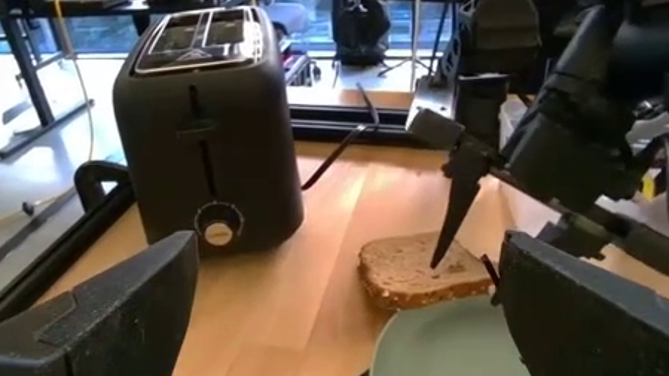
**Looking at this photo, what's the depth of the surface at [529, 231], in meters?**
0.442 meters.

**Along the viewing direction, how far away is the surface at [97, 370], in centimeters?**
6.4 centimeters.

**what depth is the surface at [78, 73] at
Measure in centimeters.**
319.6 centimeters.

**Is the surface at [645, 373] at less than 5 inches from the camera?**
Yes.

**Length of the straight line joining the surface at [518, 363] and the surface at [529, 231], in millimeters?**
142 millimeters.

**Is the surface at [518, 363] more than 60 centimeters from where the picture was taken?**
No.

